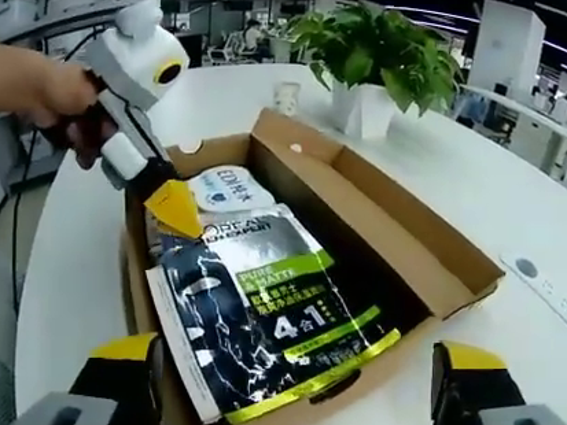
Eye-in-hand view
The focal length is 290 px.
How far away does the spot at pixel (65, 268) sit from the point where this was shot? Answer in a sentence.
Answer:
It's 25.8 centimeters away.
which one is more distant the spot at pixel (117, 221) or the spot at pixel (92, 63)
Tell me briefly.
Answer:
The spot at pixel (117, 221).
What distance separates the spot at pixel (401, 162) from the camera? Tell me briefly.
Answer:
Estimated at 53.2 centimeters.
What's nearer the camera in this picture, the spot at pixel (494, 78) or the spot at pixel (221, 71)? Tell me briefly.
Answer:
Closer: the spot at pixel (221, 71)
